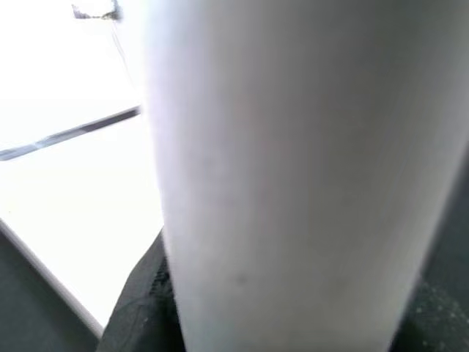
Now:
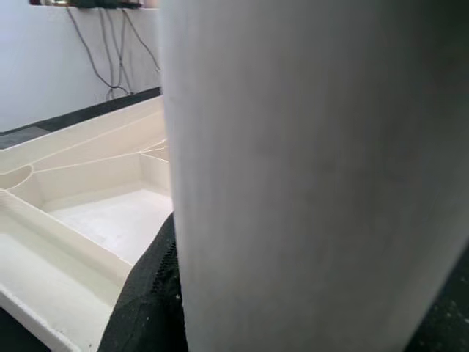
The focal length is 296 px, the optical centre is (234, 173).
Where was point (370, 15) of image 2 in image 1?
out of view
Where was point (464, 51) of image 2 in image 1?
out of view
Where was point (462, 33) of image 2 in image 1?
out of view
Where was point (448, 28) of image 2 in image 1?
out of view
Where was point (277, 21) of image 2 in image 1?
out of view
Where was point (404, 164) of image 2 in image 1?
out of view
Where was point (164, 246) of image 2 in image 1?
on the gripper
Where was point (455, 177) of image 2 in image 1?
out of view
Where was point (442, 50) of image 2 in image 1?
out of view
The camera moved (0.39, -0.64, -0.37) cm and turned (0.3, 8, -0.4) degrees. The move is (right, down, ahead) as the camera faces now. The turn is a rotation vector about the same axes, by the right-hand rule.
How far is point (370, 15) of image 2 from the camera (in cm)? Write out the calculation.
Match in image 1: out of view, so can't triangulate
Depth ≈ 3.9 cm
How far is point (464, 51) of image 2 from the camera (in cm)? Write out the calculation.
Match in image 1: out of view, so can't triangulate
Depth ≈ 4.0 cm
